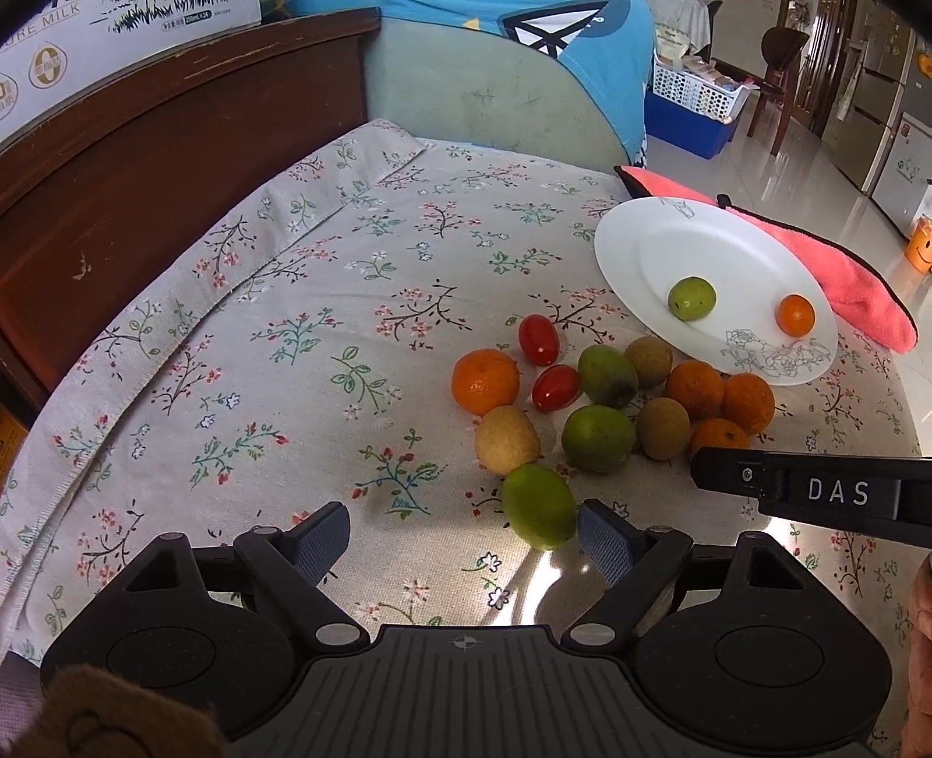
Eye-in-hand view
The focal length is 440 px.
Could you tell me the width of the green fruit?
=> 26 mm
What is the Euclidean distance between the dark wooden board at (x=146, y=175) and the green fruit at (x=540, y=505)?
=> 297 mm
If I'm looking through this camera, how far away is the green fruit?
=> 158 mm
